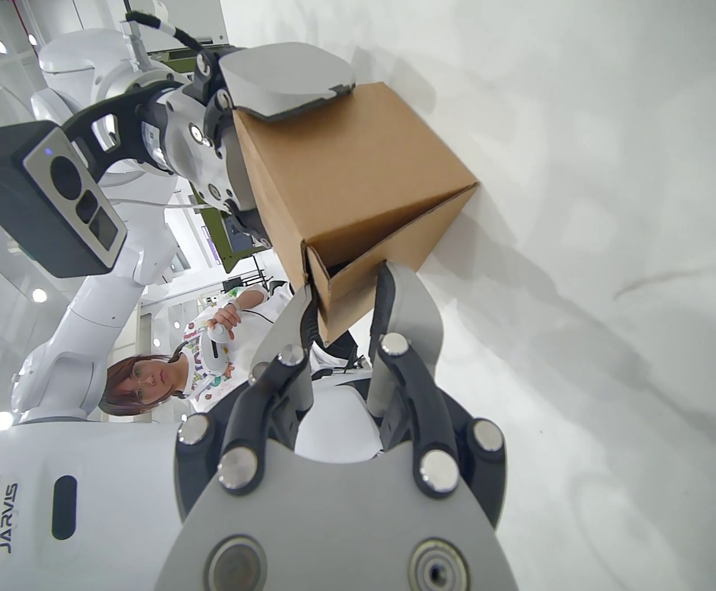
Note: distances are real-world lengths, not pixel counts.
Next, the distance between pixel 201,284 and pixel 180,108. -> roughly 625.9 cm
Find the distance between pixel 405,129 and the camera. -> roughly 12.0 cm
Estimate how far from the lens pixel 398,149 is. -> roughly 11.3 cm
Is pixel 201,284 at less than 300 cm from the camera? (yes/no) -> no
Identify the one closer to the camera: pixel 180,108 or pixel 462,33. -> pixel 462,33
